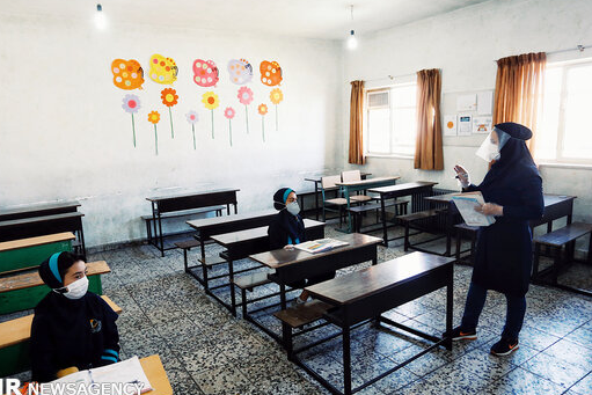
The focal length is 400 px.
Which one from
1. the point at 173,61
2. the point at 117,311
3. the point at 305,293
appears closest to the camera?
the point at 117,311

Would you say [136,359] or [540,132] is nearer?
[136,359]

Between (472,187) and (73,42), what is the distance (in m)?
5.42

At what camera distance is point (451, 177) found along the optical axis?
6.26m

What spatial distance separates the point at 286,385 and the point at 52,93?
16.6 ft

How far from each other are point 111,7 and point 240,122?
2.57m

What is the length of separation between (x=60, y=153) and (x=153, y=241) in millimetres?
1804

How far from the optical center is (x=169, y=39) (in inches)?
240

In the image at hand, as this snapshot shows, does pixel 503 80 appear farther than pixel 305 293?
Yes

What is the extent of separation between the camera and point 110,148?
5.85 metres

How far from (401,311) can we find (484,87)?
376 cm

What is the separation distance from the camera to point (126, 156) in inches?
235

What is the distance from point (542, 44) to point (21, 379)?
6308 millimetres

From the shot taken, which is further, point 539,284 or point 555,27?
point 555,27

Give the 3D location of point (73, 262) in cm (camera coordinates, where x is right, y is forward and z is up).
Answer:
(-103, 182, -30)

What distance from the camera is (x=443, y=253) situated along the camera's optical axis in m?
5.31

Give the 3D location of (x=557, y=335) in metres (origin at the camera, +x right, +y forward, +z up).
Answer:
(1.98, 3.07, -1.05)

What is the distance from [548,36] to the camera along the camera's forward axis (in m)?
4.97

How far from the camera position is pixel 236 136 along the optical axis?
272 inches

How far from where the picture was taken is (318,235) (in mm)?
3972

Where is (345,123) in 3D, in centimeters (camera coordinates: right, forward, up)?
(100, 813, 150)

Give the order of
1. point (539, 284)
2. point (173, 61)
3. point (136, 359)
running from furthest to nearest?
point (173, 61) > point (539, 284) > point (136, 359)

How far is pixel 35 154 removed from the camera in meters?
5.36
